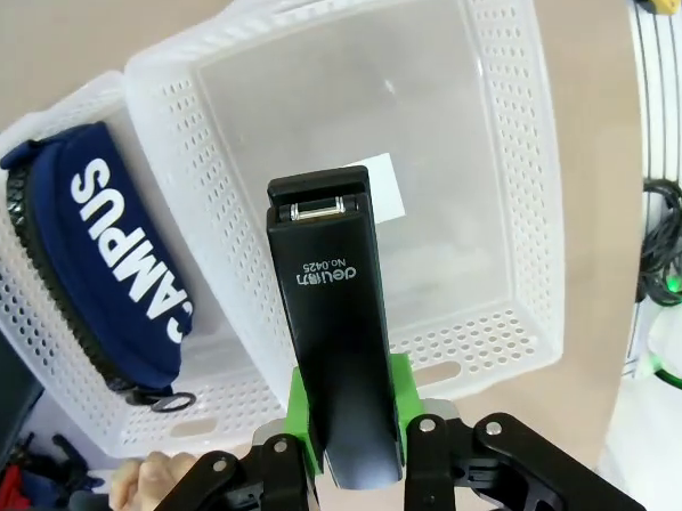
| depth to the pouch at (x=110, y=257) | 249 mm |
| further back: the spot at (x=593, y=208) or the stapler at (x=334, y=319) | The spot at (x=593, y=208) |
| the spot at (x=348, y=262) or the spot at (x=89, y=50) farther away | The spot at (x=89, y=50) |
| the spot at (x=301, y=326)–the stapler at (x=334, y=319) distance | 9 mm |
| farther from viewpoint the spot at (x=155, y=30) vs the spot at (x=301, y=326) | The spot at (x=155, y=30) |
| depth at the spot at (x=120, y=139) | 263 mm |
